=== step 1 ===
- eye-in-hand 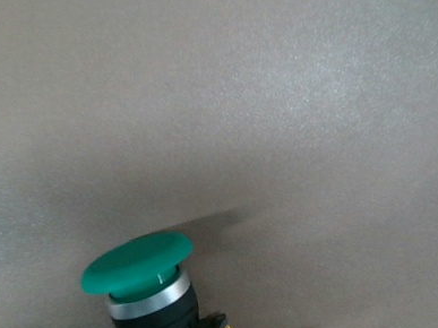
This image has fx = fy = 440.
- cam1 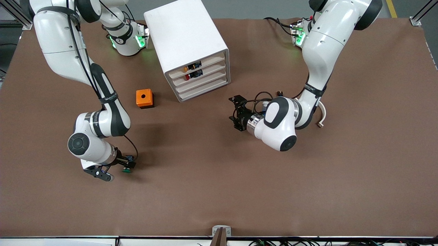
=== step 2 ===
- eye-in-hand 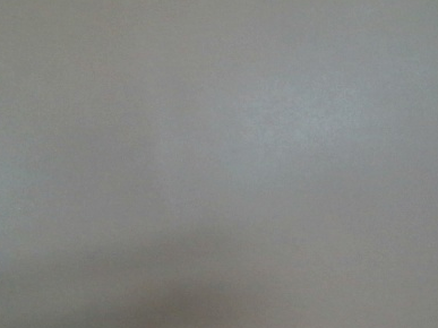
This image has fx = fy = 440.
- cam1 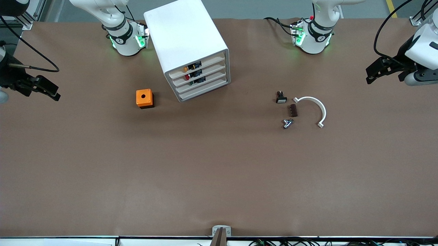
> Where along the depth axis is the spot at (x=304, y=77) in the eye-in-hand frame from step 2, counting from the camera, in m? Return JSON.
{"value_m": 0.597}
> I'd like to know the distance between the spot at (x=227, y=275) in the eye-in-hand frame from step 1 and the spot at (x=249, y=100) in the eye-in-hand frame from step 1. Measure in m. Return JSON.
{"value_m": 0.066}
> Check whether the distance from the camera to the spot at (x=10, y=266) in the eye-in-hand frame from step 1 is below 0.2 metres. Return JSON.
{"value": true}
